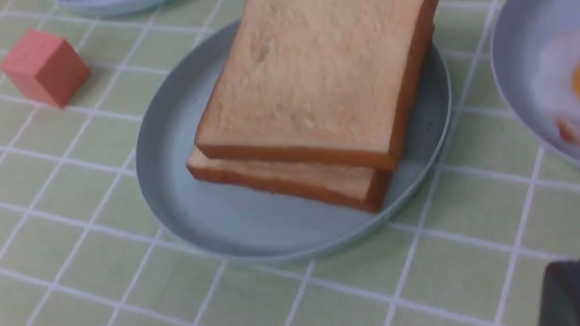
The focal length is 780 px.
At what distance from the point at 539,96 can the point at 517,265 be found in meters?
0.098

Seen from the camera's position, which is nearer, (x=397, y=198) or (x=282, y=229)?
(x=397, y=198)

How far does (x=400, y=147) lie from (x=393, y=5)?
81 millimetres

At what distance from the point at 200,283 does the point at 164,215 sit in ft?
0.147

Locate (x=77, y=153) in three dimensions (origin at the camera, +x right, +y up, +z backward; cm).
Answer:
(-13.7, 0.6, -50.5)

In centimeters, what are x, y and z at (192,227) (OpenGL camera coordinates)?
(-5.4, -3.6, -43.6)

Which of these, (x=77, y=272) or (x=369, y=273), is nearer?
(x=369, y=273)

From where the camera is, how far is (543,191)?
1.280 feet

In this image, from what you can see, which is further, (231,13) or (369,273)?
(231,13)

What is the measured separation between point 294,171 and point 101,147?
0.151 meters

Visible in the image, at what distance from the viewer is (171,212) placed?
0.443m

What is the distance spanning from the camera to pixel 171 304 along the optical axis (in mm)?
415

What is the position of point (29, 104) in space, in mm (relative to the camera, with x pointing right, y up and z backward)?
(-183, 41, -548)

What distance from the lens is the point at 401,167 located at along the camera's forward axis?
418 millimetres

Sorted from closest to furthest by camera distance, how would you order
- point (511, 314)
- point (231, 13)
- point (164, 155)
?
1. point (511, 314)
2. point (164, 155)
3. point (231, 13)

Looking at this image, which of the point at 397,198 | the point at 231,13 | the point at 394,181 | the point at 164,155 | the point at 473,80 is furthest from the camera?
the point at 231,13

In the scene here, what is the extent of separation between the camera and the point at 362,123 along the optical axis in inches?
15.14

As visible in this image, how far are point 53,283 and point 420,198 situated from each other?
8.30 inches

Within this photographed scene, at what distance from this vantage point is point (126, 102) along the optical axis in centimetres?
52.2

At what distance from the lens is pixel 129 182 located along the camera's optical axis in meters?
0.476

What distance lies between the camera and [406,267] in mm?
387

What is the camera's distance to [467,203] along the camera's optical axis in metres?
0.399

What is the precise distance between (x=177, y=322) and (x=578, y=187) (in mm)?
212
